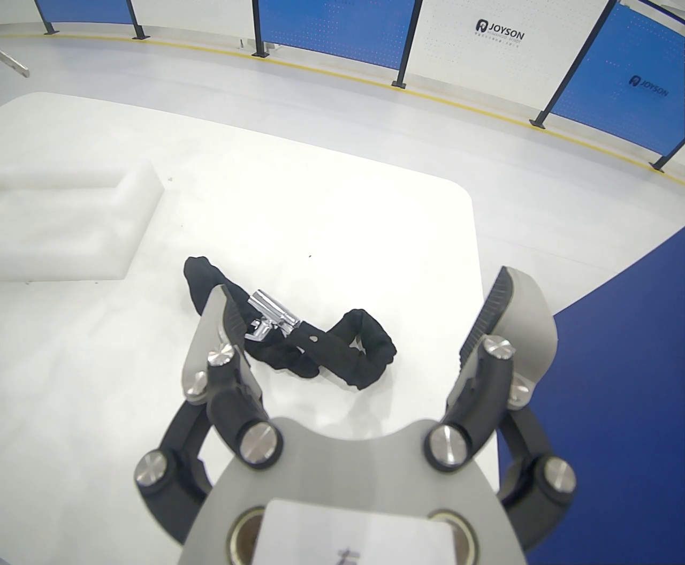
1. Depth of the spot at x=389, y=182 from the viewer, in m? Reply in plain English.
The spot at x=389, y=182 lies at roughly 0.449m from the camera.
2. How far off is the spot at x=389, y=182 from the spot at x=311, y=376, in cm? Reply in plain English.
Straight-line distance, the spot at x=311, y=376 to the spot at x=389, y=182: 34.8cm.
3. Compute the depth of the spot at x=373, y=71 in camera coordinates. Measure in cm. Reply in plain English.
The spot at x=373, y=71 lies at roughly 258.5cm from the camera.
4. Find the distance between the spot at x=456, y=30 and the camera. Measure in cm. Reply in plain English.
In camera coordinates, the spot at x=456, y=30 has a depth of 220.6cm.
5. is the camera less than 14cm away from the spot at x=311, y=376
no
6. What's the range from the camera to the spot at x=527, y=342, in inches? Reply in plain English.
Along the camera's viewing axis, the spot at x=527, y=342 is 3.2in out.
